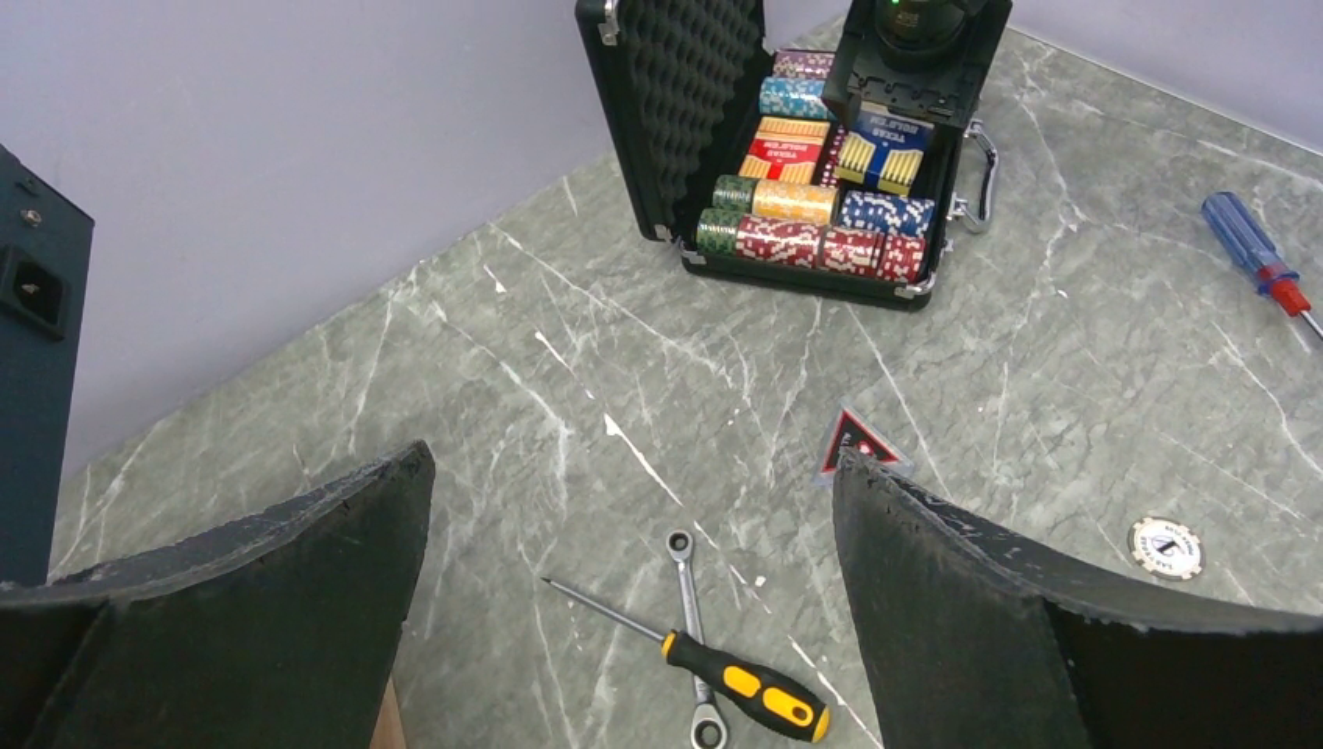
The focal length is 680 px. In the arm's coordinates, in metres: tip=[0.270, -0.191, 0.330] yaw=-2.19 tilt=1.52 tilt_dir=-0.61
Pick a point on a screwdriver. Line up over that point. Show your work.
Screwdriver: pixel (765, 693)
Going straight down, the gripper lands at: (732, 717)
Gap right in the image: about 0.021 m
Gap up in the image: about 0.006 m
Image right, in the arm's axes = (cos(yaw), sin(yaw)) = (cos(-2.19), sin(-2.19)) = (-0.580, -0.814)
Image up, in the arm's axes = (-sin(yaw), cos(yaw)) = (0.814, -0.580)
Move = gap right * image right + gap up * image up = 0.021 * (-0.580, -0.814) + 0.006 * (0.814, -0.580) = (-0.007, -0.021) m
Goal = tip + move = (0.270, -0.191) + (-0.007, -0.021) = (0.263, -0.212) m
Distance to move = sqrt((-0.007)^2 + (-0.021)^2) = 0.022 m
Lined up to begin with (within 0.02 m)? 0.022 >= 0.02, so no
